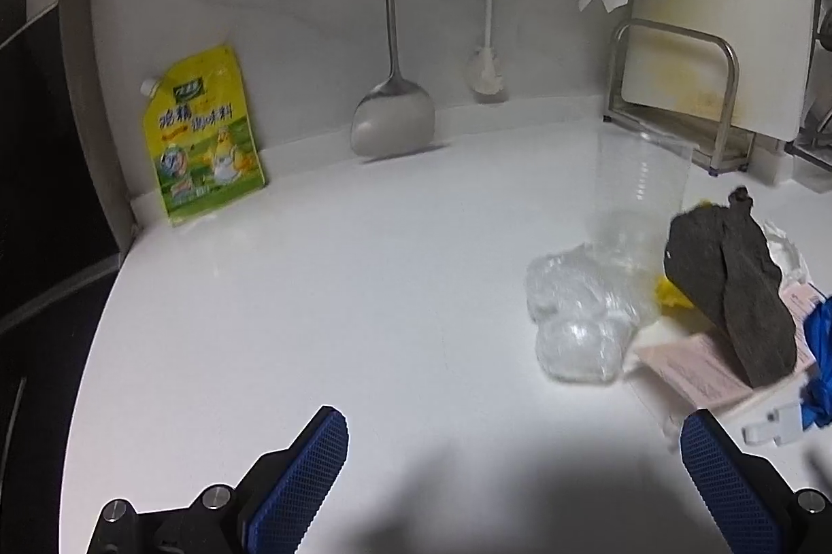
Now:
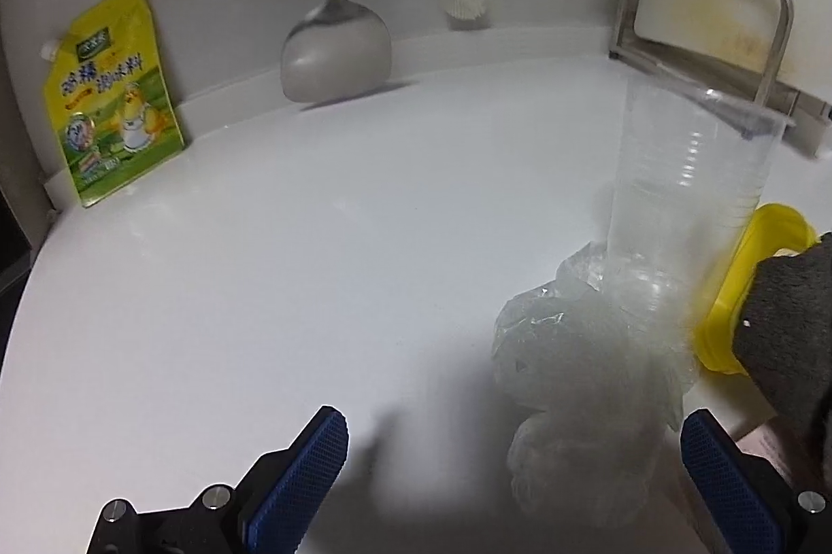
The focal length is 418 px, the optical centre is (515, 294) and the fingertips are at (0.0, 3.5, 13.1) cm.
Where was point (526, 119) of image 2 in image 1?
[539, 171]
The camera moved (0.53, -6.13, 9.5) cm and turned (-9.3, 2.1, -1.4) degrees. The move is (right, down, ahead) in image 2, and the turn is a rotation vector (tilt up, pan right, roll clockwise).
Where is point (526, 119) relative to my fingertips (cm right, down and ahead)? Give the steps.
In image 1: (539, 171)
Lens distortion: too large to triangulate
Depth by eye ≈ 30.8 cm
Right of the camera ≈ 0.9 cm
Down from the camera ≈ -13.8 cm
From the fingertips = (right, down, depth) - fingertips = (0.9, -13.8, 30.8) - (0.0, 3.5, 13.1) = (0.9, -17.3, 17.7) cm
If I closed now, would that point be between the fingertips? no
